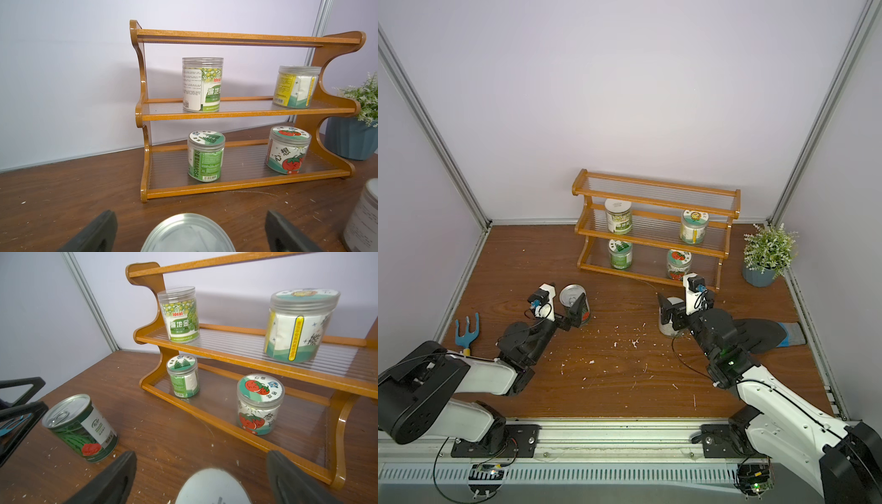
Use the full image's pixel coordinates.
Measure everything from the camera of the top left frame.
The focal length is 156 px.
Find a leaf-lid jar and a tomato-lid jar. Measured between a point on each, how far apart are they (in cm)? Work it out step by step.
Leaf-lid jar: at (206, 157), depth ≈ 32.2 cm
Tomato-lid jar: at (288, 152), depth ≈ 35.0 cm
Difference across the image ≈ 18.7 cm
Depth difference = 35.0 − 32.2 = 2.8 cm
Straight-line distance = √(difference across the image² + depth difference²) = √(18.7² + 2.8²) = 18.9 cm
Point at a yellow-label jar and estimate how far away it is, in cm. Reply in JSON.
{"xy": [297, 87], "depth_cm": 34.8}
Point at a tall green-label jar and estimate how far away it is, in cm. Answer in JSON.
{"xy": [202, 84], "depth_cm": 30.3}
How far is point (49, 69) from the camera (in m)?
0.401
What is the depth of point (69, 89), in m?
0.431
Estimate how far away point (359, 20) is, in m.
0.547
